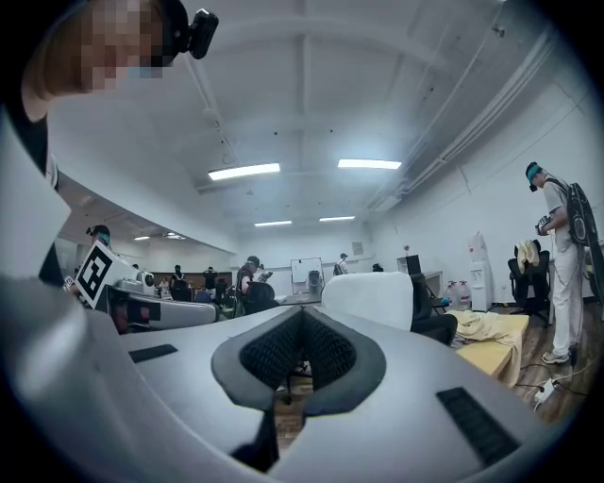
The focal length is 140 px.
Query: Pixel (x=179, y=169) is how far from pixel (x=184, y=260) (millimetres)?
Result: around 4007 millimetres
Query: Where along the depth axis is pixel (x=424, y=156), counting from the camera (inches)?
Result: around 102.7 inches
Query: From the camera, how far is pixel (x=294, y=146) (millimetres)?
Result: around 2896 millimetres
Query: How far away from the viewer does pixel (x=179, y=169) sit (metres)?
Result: around 2.720 metres
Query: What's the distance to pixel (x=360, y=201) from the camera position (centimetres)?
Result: around 506.8 centimetres
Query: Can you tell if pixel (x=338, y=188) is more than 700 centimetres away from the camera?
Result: no
